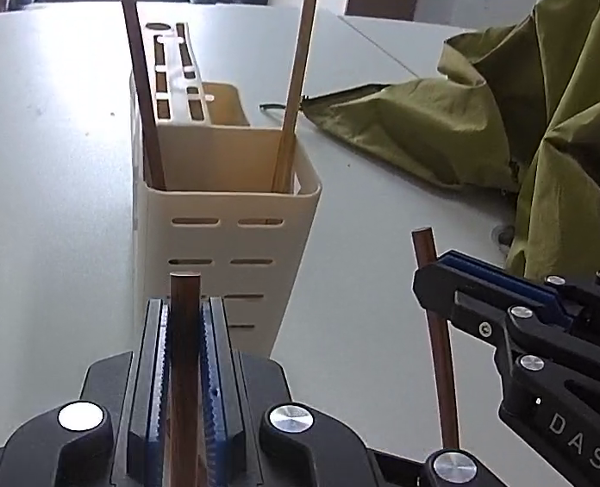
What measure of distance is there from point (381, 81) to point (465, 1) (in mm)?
1814

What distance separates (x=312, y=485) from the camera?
70mm

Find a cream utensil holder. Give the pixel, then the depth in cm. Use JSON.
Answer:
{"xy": [227, 224], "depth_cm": 21.9}

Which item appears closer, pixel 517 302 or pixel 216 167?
pixel 517 302

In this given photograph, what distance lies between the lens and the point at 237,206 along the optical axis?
21.4 centimetres

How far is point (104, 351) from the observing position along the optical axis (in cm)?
32.7

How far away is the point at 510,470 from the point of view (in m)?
0.327

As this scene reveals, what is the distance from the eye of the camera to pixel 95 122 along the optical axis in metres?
0.528

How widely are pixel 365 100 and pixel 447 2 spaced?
2.010m

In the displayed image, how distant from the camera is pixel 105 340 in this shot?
0.334m

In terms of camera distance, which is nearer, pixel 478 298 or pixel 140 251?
pixel 478 298

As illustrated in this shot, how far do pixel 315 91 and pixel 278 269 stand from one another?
48.9 centimetres

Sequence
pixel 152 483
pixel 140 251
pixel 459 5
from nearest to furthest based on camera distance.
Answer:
pixel 152 483
pixel 140 251
pixel 459 5

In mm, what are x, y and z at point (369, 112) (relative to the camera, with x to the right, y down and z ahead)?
(85, -151, 609)

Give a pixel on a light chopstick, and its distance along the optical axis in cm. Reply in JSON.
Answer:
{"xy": [300, 69], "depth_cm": 23.9}

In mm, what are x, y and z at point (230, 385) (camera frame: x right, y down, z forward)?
(-12, 25, 92)

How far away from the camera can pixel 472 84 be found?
586 mm

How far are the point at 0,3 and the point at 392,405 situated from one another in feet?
7.826

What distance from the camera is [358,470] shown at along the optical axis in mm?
73
